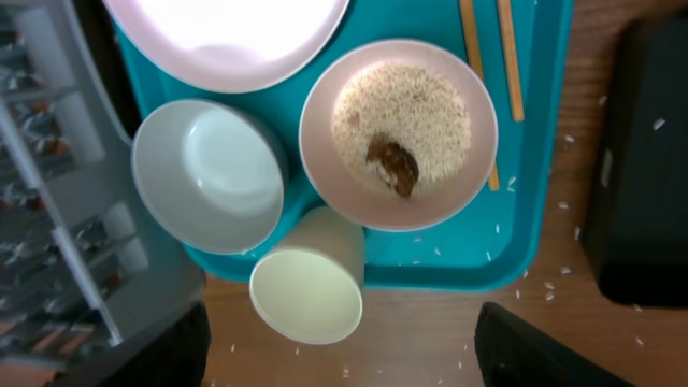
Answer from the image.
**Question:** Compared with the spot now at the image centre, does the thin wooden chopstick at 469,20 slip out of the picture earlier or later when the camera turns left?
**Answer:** earlier

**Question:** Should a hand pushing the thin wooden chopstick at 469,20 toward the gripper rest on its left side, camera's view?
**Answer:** no

